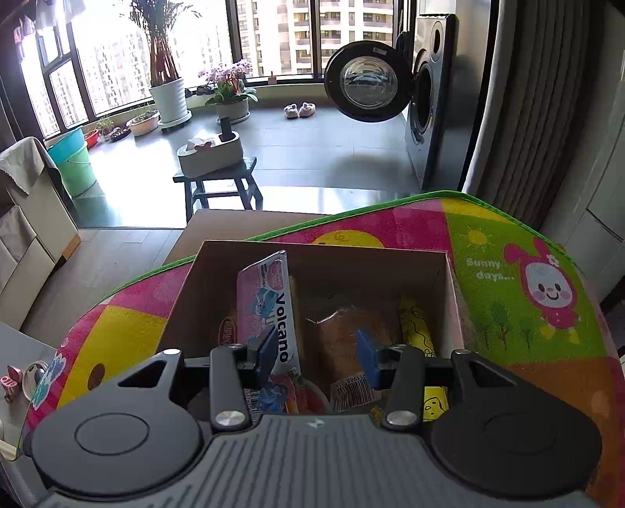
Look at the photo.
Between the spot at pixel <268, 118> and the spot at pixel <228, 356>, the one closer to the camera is the spot at pixel <228, 356>.
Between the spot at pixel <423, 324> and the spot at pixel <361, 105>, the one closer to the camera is the spot at pixel <423, 324>.
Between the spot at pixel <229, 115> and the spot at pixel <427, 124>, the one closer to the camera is the spot at pixel <427, 124>.
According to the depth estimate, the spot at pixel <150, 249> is 111.4 centimeters from the camera.
